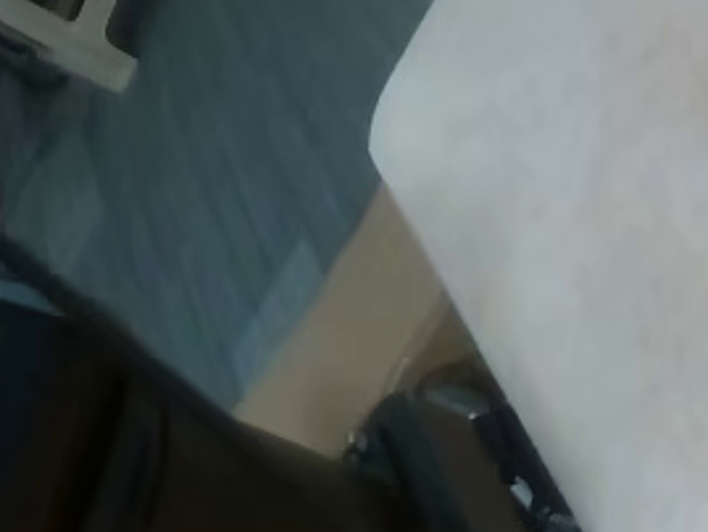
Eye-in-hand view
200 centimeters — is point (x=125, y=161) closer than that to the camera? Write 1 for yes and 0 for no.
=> 0
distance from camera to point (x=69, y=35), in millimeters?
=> That's 2990 millimeters.
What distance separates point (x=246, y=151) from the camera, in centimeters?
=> That's 242.0 centimeters.
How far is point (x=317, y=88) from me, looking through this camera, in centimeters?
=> Approximately 225.7 centimeters.
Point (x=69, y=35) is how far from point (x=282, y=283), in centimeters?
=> 105.1 centimeters
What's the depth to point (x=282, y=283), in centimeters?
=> Approximately 214.0 centimeters.
